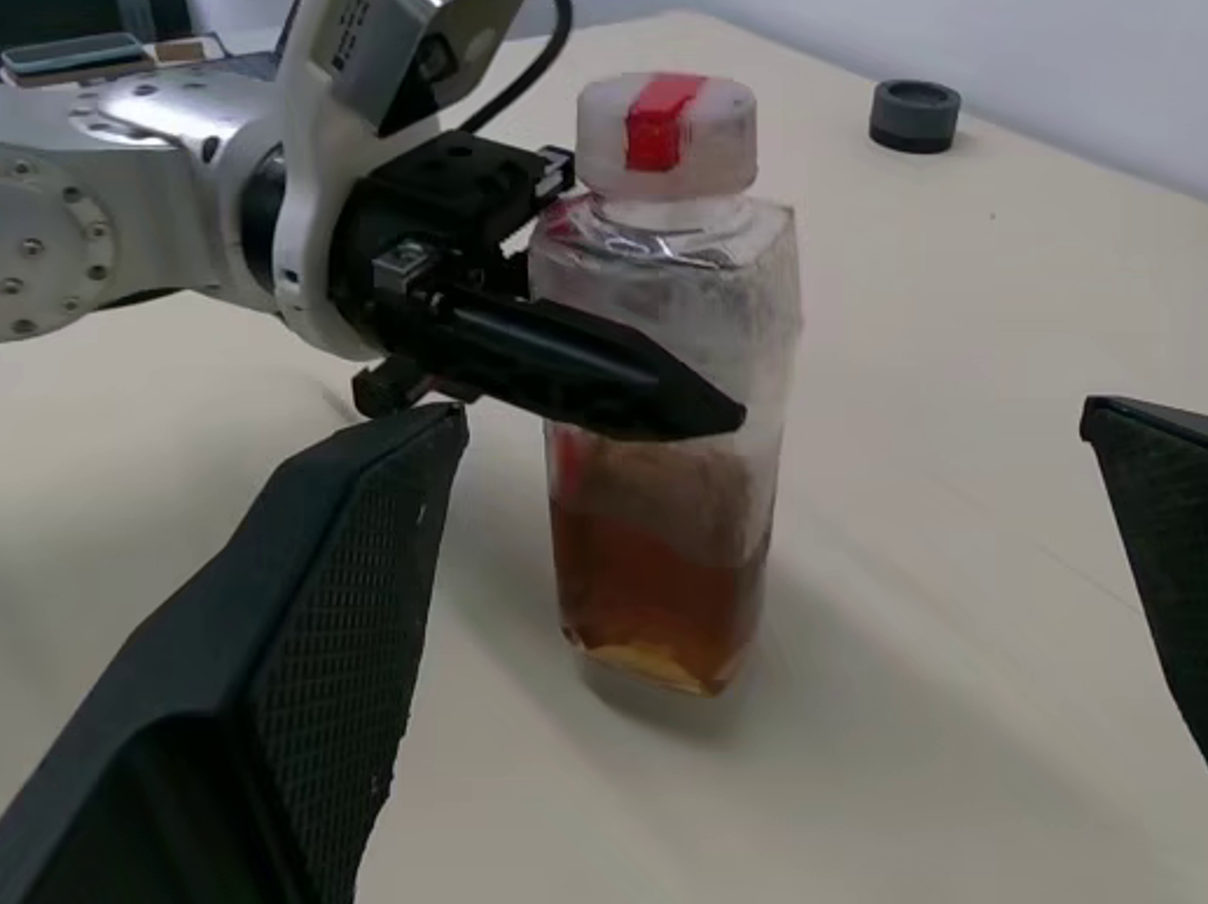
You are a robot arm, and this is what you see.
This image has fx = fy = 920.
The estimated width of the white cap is thirty-nine millimetres.
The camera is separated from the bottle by two hundred three millimetres.
